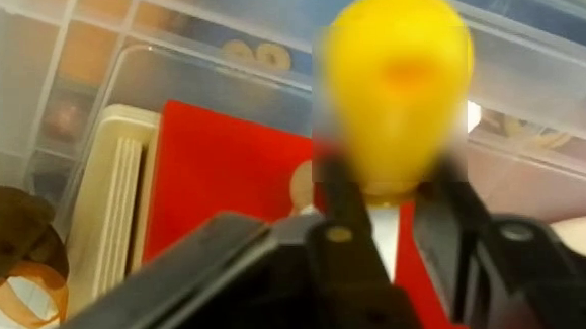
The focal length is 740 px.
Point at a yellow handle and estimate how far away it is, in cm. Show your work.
Location: (399, 46)
Edge pixels: (334, 111), (471, 76)
Span in the image = √((471 - 334)² + (111 - 76)²) = 141 px
Physical span ≈ 3.0 cm
Distance from the camera = focal length · physical span / span in the image = 740 · 3.0 / 141 = 15.7 cm
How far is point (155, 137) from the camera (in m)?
0.28
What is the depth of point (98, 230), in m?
0.27
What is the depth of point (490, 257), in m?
0.12
